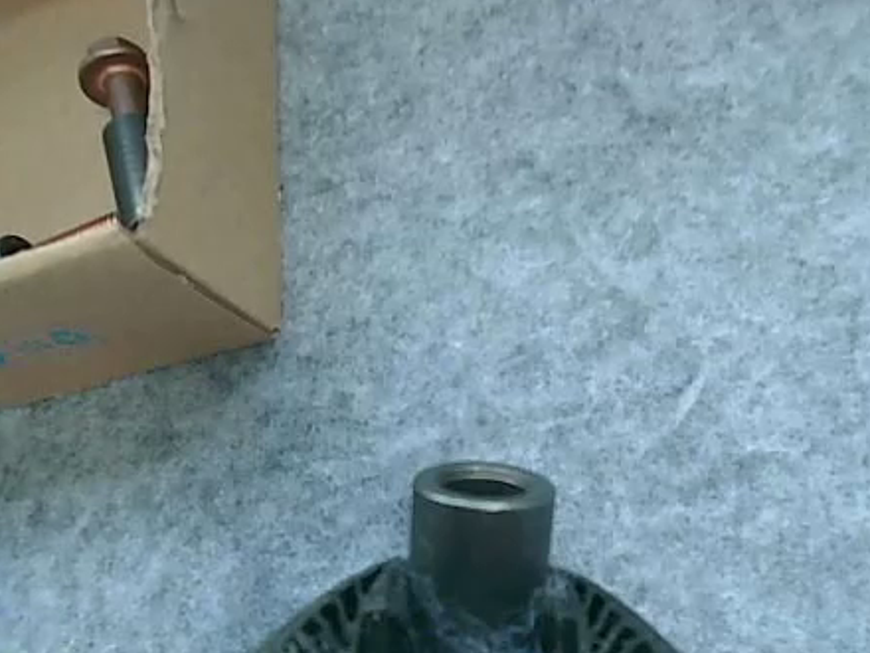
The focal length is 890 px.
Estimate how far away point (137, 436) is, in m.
0.22
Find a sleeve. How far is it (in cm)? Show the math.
Pixel: (485, 527)
Edges: (474, 614), (487, 462)
Size in pixels = √((487 - 474)² + (614 - 462)²) = 153 px
Real size ≈ 2.0 cm
Depth = focal length · real size / size in pixels = 890 · 2.0 / 153 = 11.6 cm
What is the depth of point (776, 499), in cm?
16.3
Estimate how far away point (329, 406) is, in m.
0.20
